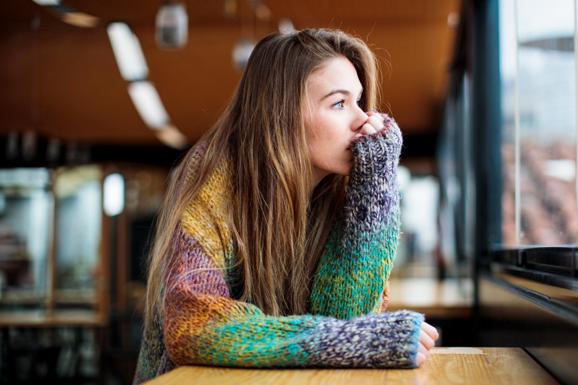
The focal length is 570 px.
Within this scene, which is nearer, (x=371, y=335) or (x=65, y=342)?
(x=371, y=335)

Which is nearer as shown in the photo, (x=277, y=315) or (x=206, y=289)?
(x=206, y=289)

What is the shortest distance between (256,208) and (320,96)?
0.95 ft

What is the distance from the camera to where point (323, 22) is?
17.3 ft

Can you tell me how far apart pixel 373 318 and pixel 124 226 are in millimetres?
6642

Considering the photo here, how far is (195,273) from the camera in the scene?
3.37 feet

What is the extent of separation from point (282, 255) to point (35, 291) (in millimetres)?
5857

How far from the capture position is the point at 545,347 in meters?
1.05

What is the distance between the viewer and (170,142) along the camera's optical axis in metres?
9.16

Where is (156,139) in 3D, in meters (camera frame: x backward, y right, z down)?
(-8.81, -2.06, -0.82)

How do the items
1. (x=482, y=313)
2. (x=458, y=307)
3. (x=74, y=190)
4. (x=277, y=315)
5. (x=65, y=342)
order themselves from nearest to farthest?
(x=277, y=315)
(x=482, y=313)
(x=458, y=307)
(x=65, y=342)
(x=74, y=190)

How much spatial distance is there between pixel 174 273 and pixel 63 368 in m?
5.60

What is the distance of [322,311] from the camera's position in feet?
4.01

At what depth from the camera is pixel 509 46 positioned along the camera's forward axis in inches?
87.9

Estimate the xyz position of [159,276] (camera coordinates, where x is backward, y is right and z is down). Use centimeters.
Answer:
(-120, -27, 18)

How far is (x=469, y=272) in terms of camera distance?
438 centimetres

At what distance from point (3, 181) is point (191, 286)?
6320 mm

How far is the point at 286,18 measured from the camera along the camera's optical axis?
17.7ft

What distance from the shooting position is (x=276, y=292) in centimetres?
124

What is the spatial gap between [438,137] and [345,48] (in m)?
8.07

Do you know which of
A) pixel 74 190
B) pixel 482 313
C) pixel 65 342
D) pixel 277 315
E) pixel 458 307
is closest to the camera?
pixel 277 315

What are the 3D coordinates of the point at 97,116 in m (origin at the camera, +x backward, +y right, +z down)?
(-7.62, -2.57, -1.02)

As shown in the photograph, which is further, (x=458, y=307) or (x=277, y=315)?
(x=458, y=307)
